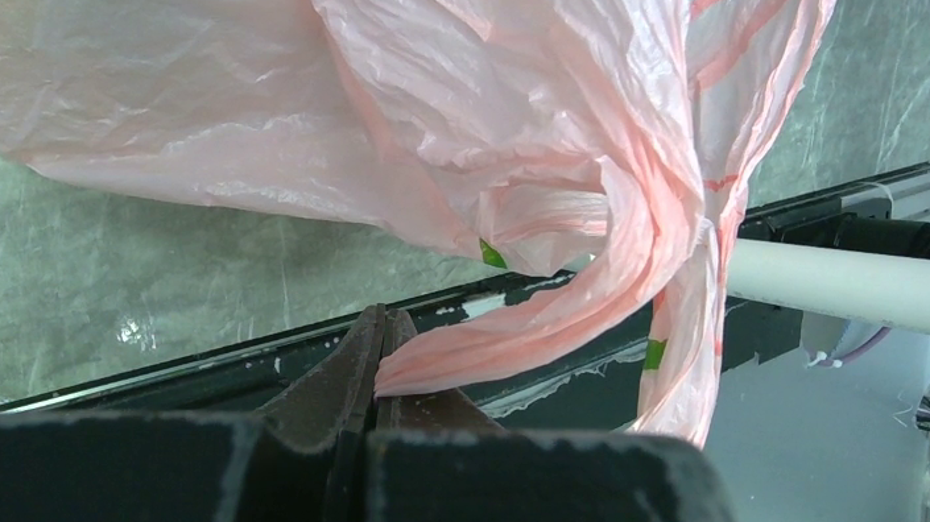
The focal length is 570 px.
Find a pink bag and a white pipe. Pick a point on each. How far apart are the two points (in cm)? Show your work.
Pink bag: at (194, 83), depth ~ 22.3 cm
White pipe: at (909, 294), depth ~ 18.8 cm
Offset across the image ~ 26.4 cm
Depth offset = 22.3 - 18.8 = 3.5 cm
Straight-line distance = sqrt(offset across the image**2 + depth offset**2) = sqrt(26.4**2 + 3.5**2) = 26.6 cm
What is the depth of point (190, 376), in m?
0.244
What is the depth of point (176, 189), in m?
0.220
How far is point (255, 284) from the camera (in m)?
0.254
